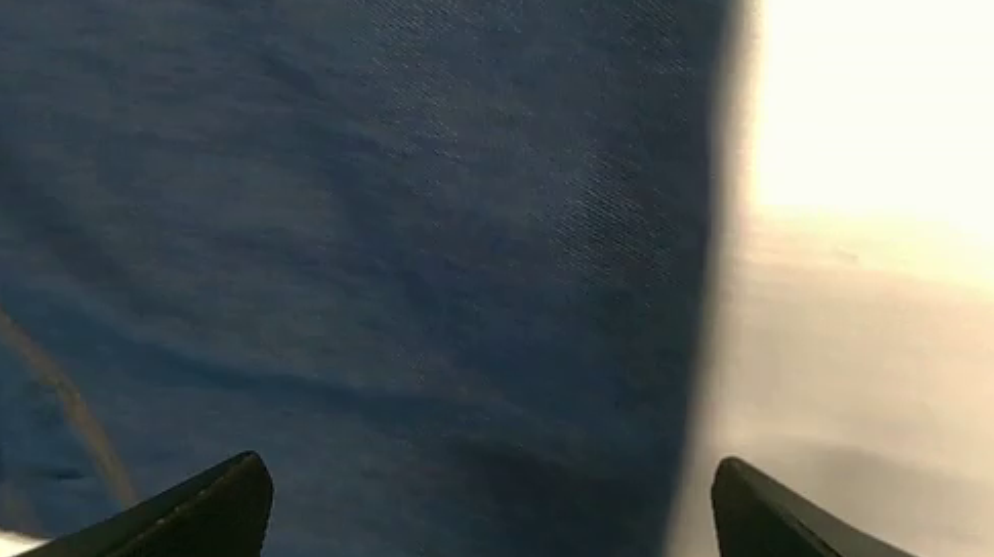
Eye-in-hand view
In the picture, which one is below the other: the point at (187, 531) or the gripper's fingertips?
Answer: The point at (187, 531)
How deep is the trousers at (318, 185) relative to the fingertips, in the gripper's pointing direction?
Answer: 0.103 m
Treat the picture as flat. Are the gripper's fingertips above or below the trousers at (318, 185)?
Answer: Below
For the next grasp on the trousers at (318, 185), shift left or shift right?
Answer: Left
